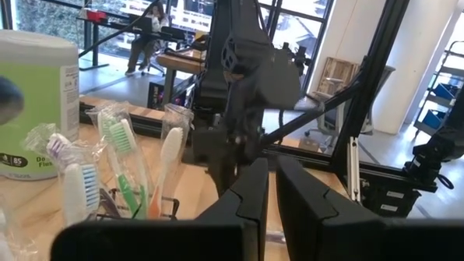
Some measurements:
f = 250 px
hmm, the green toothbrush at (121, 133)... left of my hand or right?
left
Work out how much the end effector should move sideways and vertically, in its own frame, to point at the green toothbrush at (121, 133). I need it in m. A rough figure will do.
left by 0.12 m, down by 0.03 m
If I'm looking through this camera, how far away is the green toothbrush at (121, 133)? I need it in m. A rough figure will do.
about 0.22 m
